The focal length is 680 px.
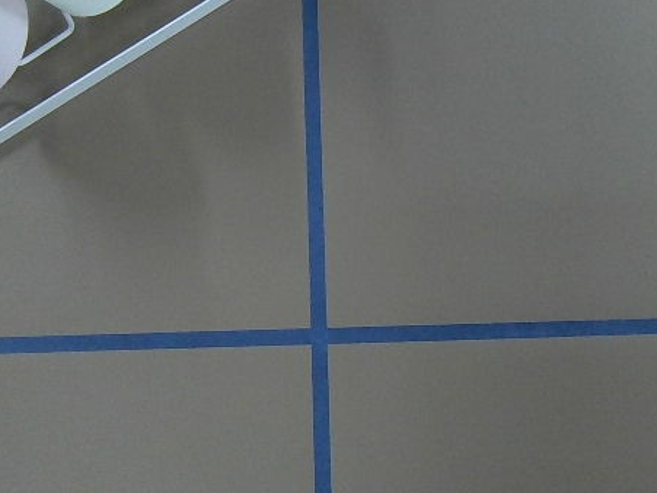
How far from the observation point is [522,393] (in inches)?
15.99

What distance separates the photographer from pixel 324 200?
0.42 metres

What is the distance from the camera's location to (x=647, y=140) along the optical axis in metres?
0.42

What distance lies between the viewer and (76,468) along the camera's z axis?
0.40 metres

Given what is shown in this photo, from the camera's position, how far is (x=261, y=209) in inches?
16.49

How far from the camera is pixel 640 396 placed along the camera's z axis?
406mm

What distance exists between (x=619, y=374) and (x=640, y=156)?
0.445ft

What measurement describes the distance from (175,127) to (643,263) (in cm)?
30.1

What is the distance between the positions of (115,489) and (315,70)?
0.924 ft

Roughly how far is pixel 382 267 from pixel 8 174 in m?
0.24

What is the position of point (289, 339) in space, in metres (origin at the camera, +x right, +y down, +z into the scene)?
(-0.024, 0.056, 0.410)

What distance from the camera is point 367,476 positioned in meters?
0.40

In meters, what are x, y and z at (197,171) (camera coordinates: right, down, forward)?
(-0.081, -0.046, 0.421)

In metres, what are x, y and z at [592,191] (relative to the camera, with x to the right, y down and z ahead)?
(0.164, -0.034, 0.420)

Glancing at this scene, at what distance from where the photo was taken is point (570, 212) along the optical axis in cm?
41.8

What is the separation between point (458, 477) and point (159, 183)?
254 mm

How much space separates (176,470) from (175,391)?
1.82 inches

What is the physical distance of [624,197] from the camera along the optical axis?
419 millimetres
